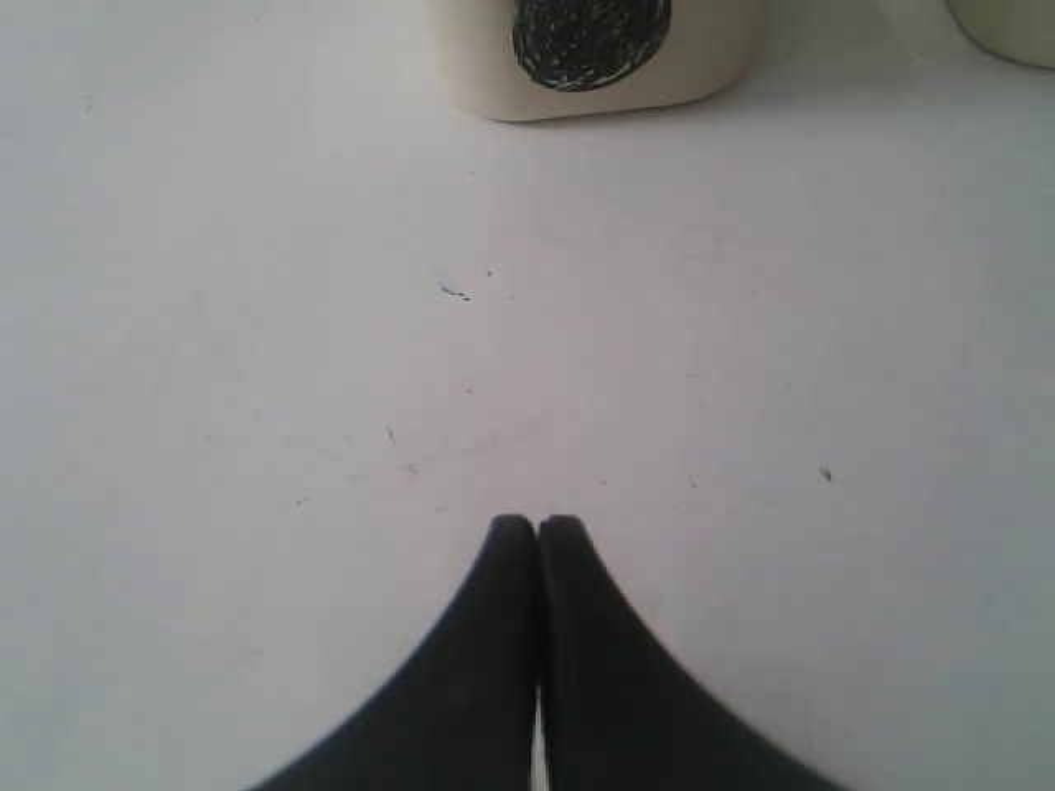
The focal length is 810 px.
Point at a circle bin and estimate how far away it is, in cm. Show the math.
Pixel: (579, 56)
Edges: (440, 60), (749, 60)
Size in the image = 749 - 440 = 309 px
Physical size ~ 13.7 cm
Distance from the camera = focal length * physical size / size in the image = 810 * 13.7 / 309 = 35.9 cm
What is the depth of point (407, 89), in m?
0.40
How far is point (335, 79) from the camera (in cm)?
40.9
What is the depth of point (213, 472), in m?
0.26
